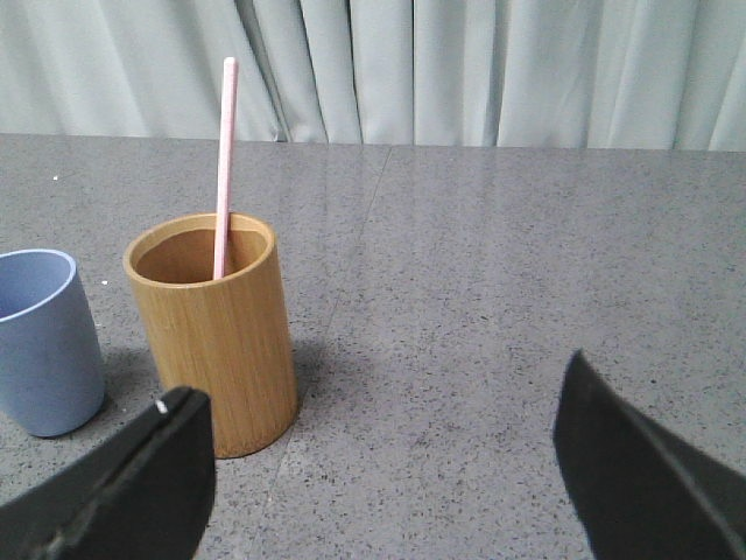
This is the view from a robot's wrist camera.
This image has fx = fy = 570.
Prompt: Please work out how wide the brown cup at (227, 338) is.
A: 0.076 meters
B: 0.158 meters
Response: A

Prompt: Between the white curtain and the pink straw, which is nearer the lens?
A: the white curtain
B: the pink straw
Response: B

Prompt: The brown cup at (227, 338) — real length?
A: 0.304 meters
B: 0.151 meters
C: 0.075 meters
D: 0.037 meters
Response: B

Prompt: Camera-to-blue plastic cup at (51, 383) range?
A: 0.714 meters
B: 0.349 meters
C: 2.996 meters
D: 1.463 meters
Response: B

